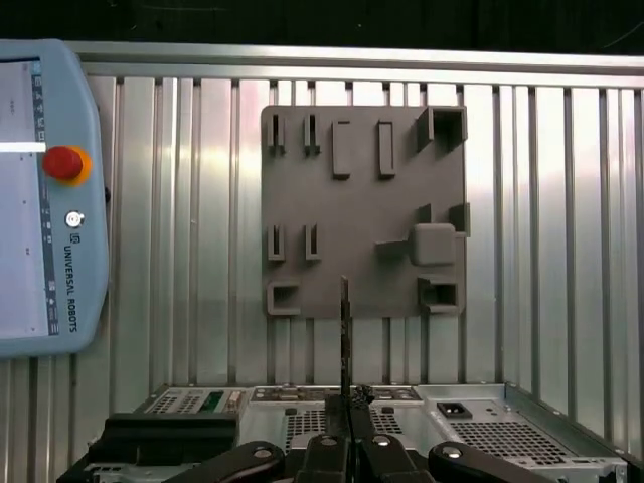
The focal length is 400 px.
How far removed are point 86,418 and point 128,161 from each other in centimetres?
26.1

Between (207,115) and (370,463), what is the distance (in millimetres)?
386

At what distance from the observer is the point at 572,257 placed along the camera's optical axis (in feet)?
1.38

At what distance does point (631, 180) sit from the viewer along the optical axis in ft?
1.41

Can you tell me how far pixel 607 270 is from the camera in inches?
16.66

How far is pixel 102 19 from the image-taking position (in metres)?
1.20

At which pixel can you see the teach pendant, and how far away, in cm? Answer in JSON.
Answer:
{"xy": [39, 200], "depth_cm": 36.8}

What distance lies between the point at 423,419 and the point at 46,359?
366 millimetres

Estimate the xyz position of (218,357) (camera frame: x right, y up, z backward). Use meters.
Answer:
(-0.103, -0.112, -0.403)

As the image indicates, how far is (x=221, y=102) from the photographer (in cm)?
41.1

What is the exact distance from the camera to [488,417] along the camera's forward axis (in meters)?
0.36

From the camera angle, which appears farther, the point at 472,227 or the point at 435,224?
the point at 472,227

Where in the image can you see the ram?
(344, 331)

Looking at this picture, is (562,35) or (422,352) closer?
(422,352)

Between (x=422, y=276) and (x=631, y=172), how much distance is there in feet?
0.86

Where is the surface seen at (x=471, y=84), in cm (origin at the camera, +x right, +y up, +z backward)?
(16.2, 17.5, -42.5)

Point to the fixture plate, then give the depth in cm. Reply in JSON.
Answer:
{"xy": [361, 211], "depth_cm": 40.7}

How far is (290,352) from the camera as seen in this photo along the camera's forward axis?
40.7 cm

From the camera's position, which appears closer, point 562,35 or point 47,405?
point 47,405

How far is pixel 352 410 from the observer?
142 mm
